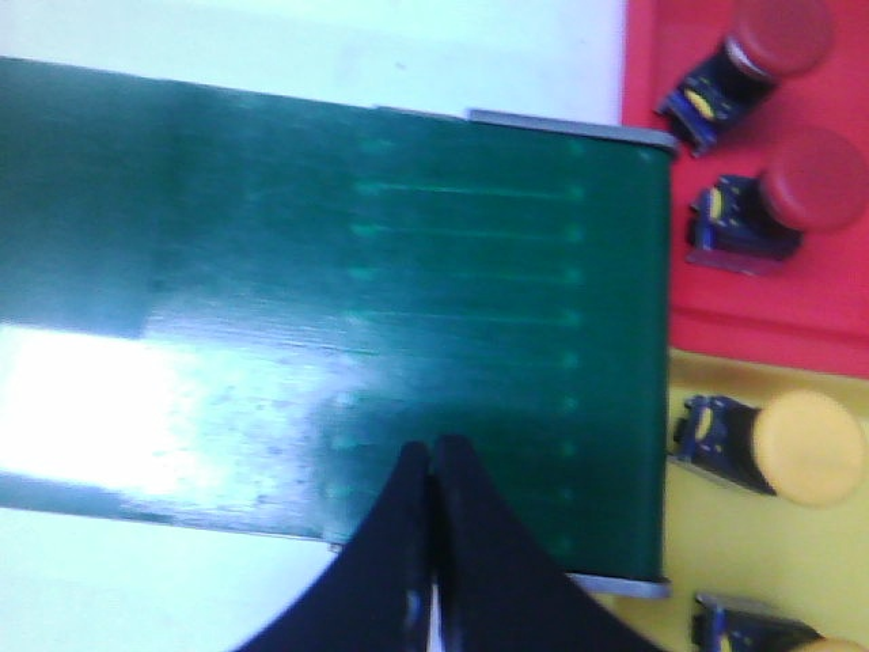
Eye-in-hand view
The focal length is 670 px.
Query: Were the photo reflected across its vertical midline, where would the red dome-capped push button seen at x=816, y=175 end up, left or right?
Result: left
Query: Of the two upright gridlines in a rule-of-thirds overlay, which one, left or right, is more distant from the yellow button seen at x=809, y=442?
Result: left
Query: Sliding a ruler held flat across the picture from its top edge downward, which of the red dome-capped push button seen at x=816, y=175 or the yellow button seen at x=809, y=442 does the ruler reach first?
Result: the red dome-capped push button
